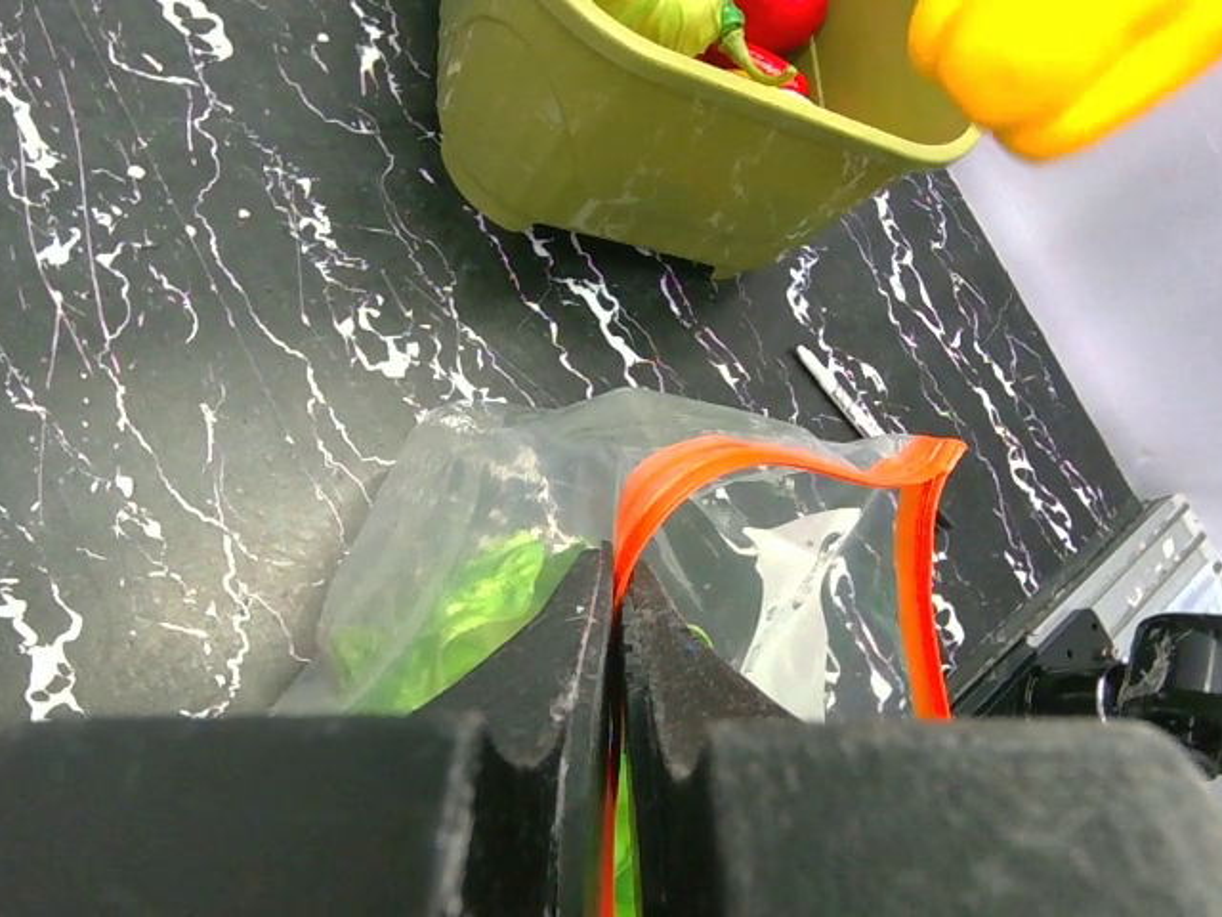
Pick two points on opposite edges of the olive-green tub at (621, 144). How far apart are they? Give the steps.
Physical size ≈ 27.4 cm
Edges: (443, 138), (976, 138)
Size in pixels = 976 - 443 = 533 px
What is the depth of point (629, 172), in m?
0.407
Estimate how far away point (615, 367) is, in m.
0.482
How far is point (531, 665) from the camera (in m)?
0.092
